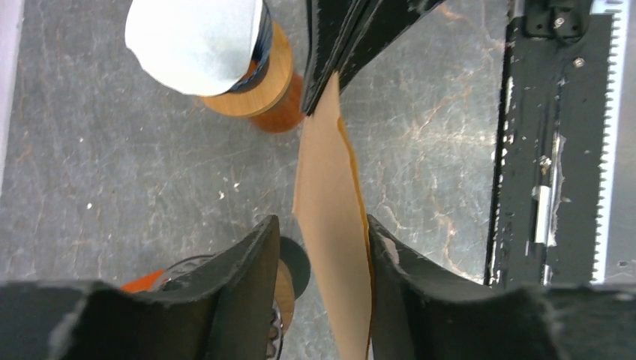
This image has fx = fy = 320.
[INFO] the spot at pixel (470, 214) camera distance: 40.6 centimeters
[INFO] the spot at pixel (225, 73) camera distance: 21.5 centimeters
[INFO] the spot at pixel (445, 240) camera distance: 40.8 centimeters
